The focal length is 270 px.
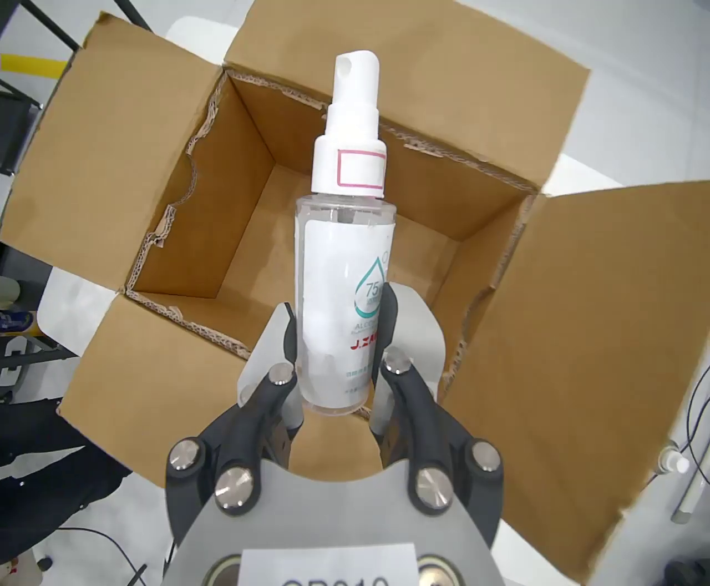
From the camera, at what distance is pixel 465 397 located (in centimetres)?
22.8

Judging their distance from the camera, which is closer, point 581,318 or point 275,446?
point 275,446

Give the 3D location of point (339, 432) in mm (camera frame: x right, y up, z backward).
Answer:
(-4, -110, -212)

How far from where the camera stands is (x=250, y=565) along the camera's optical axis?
46 millimetres

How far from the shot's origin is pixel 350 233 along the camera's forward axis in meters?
0.09

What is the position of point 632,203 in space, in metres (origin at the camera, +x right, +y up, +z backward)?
(0.187, 0.058, -0.158)

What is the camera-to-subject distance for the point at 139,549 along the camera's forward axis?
1.03 m

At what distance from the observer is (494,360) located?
0.703ft

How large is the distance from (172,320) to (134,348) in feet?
0.12

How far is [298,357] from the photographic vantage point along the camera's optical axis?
0.11 m

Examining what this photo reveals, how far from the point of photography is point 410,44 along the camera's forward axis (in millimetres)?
220

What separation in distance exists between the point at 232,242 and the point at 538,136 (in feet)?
1.18

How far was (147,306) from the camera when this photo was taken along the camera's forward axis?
23.9 cm

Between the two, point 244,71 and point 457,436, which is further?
point 244,71

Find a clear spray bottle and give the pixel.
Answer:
(344, 261)

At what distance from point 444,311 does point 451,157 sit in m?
0.17

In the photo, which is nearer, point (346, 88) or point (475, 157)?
point (346, 88)

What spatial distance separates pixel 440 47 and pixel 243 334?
325 mm
